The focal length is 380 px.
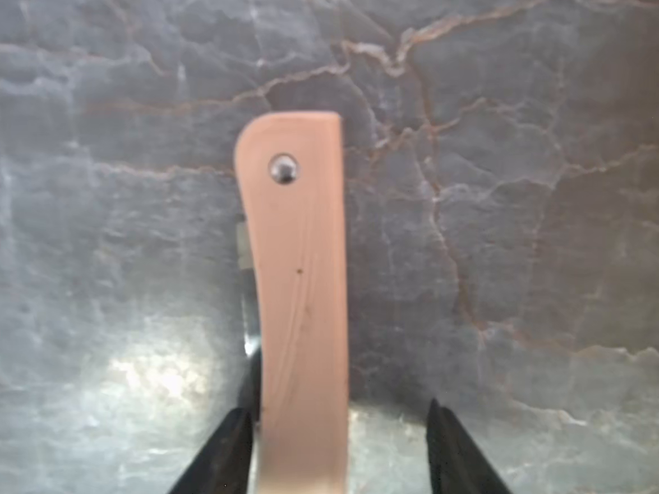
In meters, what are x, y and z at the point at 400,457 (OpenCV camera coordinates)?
(0.018, 0.050, 0.101)

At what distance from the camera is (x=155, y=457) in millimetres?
97

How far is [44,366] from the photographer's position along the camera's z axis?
0.089 m

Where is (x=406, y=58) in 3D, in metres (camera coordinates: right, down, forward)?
(0.016, -0.037, 0.076)

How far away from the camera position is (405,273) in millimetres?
88

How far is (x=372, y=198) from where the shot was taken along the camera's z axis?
83 mm

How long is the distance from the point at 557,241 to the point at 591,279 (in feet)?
0.044

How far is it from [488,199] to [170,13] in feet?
0.251

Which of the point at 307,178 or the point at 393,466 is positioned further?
the point at 393,466

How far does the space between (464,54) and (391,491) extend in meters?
0.101

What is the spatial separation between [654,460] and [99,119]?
16.1 centimetres

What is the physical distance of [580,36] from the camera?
77 mm

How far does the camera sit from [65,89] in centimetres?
7.4

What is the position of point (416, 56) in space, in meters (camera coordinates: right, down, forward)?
(0.018, -0.037, 0.076)

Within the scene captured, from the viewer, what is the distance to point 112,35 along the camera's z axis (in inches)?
2.85

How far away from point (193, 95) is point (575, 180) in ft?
0.283

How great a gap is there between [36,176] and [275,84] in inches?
2.09

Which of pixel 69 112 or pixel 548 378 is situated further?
pixel 548 378

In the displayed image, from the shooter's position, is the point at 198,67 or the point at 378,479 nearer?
the point at 198,67

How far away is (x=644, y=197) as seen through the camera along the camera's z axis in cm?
8.7

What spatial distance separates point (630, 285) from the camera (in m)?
0.093
